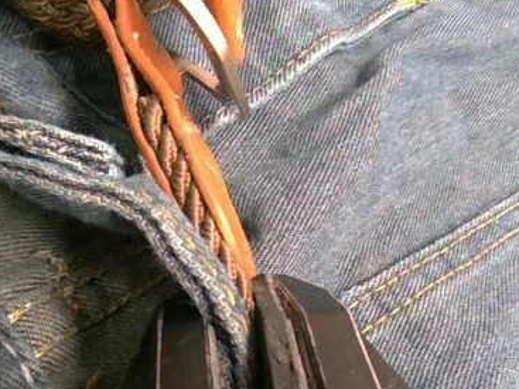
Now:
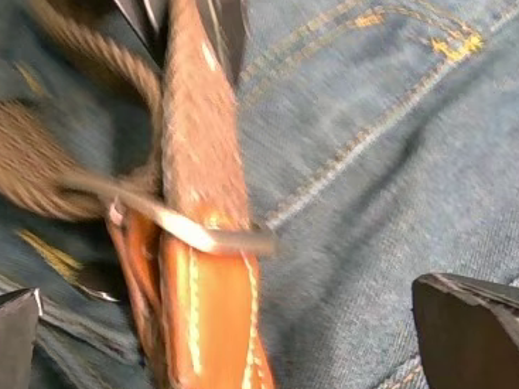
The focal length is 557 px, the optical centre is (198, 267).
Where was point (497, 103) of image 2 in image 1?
[443, 57]
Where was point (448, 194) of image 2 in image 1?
[398, 132]
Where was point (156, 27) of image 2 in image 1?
out of view
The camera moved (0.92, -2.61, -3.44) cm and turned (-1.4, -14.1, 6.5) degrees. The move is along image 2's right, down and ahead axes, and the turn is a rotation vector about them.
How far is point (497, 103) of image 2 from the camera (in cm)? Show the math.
In image 1: (443, 57)
Lens distortion: small
Corrected for the turn = (443, 57) rotated by (1.4, 14.1, -6.5) degrees = (602, -32)
Disparity in y = -32 - 103 = -135 px
Pixels from centre = -32 - 267 = -299 px
Depth = (focal length * move down - pixels from centre * move ahead) / disparity = (557 * (-2.61) - (-299) * (-3.44)) / (-135) = (-1453.77 - 1028.56) / (-135) = -2482.33 / (-135) = 18.4 cm
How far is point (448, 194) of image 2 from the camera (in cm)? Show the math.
In image 1: (398, 132)
Lens distortion: small
Corrected for the turn = (398, 132) rotated by (1.4, 14.1, -6.5) degrees = (553, 66)
Disparity in y = 66 - 194 = -128 px
Pixels from centre = 66 - 267 = -201 px
Depth = (focal length * move down - pixels from centre * move ahead) / disparity = (557 * (-2.61) - (-201) * (-3.44)) / (-128) = (-1453.77 - 691.44) / (-128) = -2145.21 / (-128) = 16.8 cm
